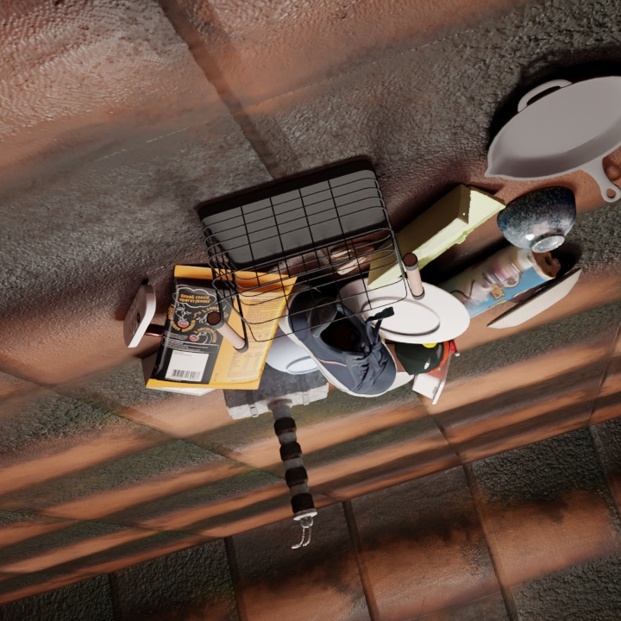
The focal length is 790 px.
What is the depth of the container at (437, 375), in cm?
148.6
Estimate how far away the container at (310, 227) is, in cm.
93.5
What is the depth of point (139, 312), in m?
1.038
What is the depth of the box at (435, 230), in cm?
105.7
